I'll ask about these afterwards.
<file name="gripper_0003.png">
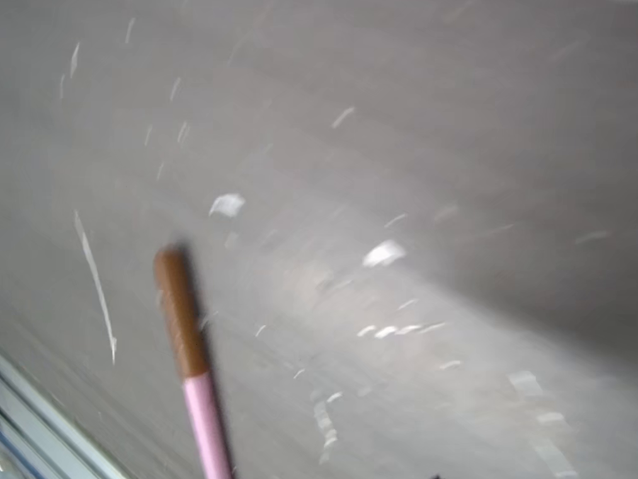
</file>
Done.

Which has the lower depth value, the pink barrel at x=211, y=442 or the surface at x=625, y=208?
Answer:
the surface at x=625, y=208
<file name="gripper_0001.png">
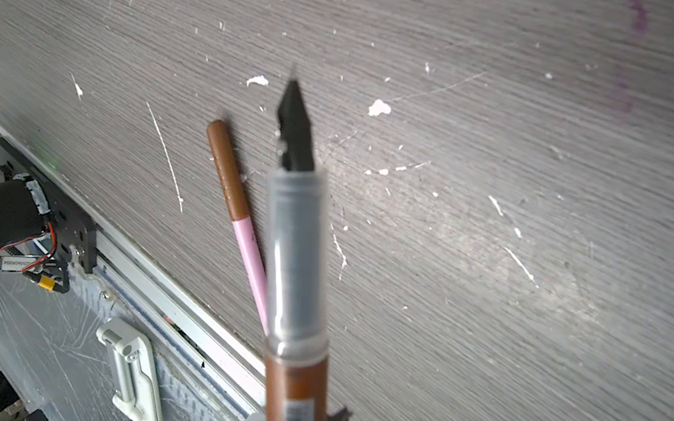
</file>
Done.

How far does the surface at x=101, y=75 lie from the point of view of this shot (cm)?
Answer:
approx. 30.6 centimetres
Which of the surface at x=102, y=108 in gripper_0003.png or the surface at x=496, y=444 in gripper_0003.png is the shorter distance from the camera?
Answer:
the surface at x=496, y=444 in gripper_0003.png
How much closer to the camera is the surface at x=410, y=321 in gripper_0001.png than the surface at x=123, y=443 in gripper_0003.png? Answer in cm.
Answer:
3.5 centimetres
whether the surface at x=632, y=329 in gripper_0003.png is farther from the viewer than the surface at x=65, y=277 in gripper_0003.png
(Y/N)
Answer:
N
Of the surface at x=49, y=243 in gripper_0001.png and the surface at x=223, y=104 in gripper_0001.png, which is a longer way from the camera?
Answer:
the surface at x=49, y=243 in gripper_0001.png
